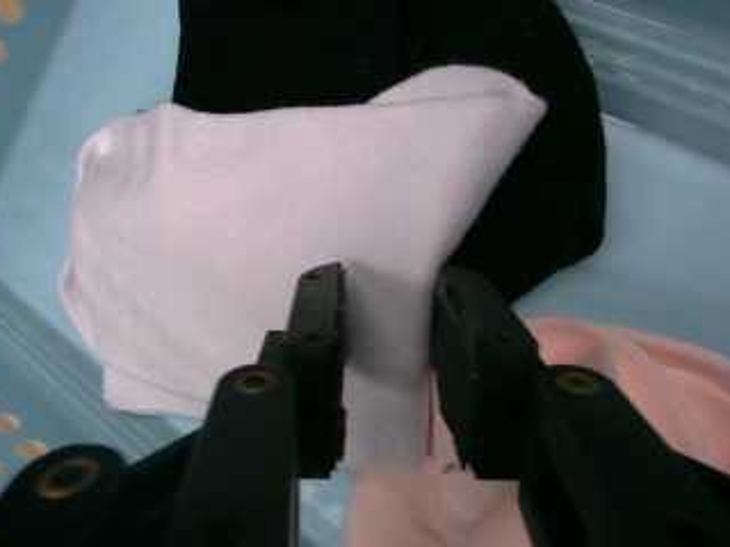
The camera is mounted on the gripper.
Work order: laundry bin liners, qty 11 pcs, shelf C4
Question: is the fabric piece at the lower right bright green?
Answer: No, it's pink/peach.

Question: Estimate how far from the lens the point at column 140, row 108 is. Answer in a sentence.
Answer: From the lens, the point at column 140, row 108 is about 170mm away.

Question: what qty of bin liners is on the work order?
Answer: 11 pcs

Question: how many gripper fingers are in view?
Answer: There are two gripper fingers.

Question: Distance from camera: which is greater, the point at column 690, row 188 or the point at column 315, row 429? Answer in a sentence.
Answer: Ranking the point at column 690, row 188 and the point at column 315, row 429 by depth, the farther comes out as the point at column 690, row 188.

Question: i need the depth for the black sock located at column 534, row 172
Answer in a sentence.
Answer: The black sock located at column 534, row 172 lies at roughly 108mm from the camera.

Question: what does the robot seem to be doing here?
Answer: Picking up or sorting socks/clothing

Question: Tell me if the white sock located at column 263, row 249 is beyond 210mm from the camera.
Answer: No

